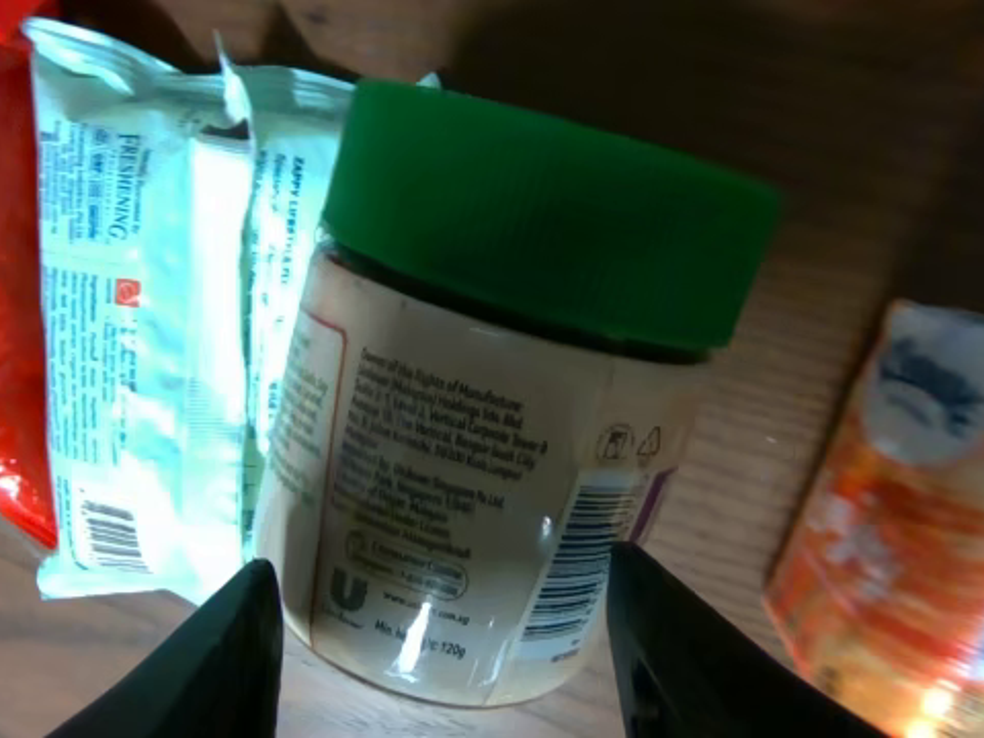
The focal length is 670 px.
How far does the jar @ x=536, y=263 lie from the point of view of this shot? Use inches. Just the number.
3.1
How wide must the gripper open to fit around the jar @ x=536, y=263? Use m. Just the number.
0.059
